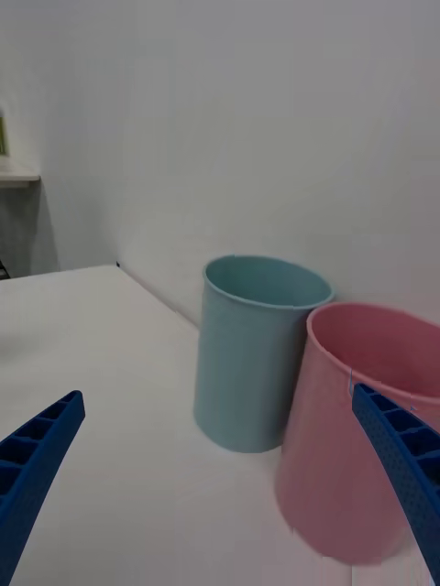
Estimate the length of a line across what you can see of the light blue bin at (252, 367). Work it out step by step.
Physical size ≈ 26.6 cm
Opposite edges: (213, 440), (277, 259)
Size in the image = √((277 − 213)² + (440 − 259)²) = 192 px
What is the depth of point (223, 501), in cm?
41.0
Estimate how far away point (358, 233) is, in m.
0.440
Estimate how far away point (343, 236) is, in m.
0.457
